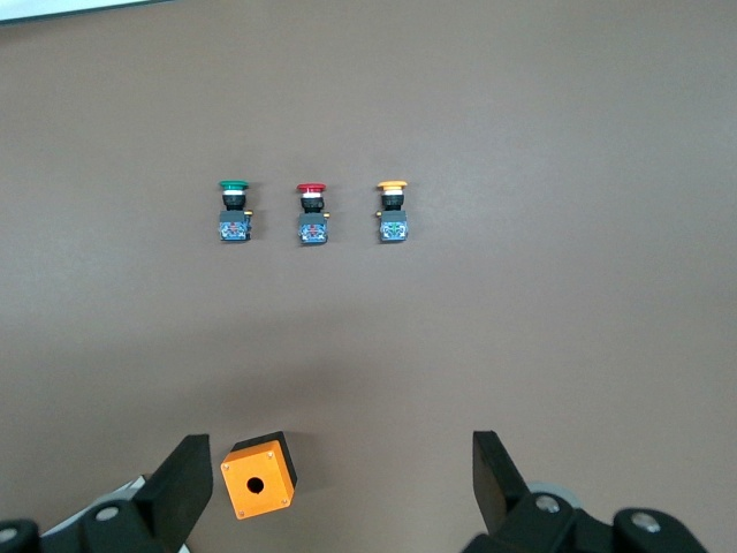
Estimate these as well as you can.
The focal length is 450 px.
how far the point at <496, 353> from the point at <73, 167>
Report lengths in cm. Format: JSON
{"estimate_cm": 64.0}
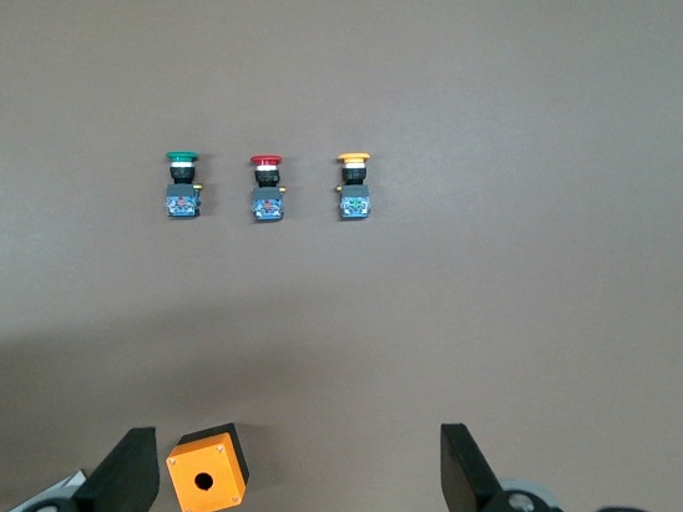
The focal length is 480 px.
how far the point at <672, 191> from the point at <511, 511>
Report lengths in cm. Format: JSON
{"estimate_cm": 65.5}
